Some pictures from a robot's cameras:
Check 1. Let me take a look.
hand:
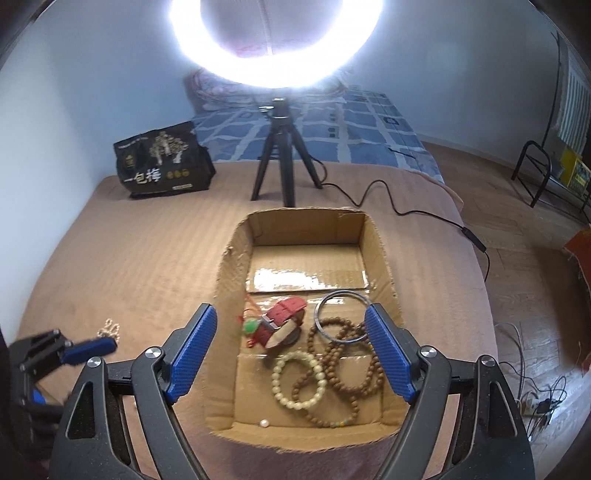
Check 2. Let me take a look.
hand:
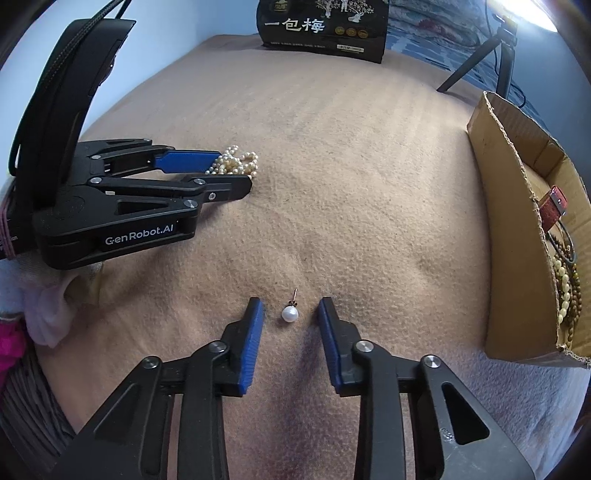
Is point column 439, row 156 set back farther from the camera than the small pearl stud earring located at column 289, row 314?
Yep
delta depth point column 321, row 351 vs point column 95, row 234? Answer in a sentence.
How much farther point column 321, row 351 is than point column 95, row 234 from the camera: 4.6 centimeters.
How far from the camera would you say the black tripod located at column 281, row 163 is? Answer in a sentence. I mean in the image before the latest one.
Relative to the camera, the black tripod located at column 281, row 163 sits at a depth of 30.9 centimeters.
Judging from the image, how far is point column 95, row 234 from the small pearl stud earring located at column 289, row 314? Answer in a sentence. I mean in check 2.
The straight-line distance between point column 95, row 234 and the small pearl stud earring located at column 289, row 314 is 10.0 centimeters.
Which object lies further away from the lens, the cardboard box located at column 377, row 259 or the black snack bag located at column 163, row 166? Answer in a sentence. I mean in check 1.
Looking at the cardboard box located at column 377, row 259 and the black snack bag located at column 163, row 166, the one further back is the black snack bag.
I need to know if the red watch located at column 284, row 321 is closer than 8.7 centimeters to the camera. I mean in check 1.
Nope
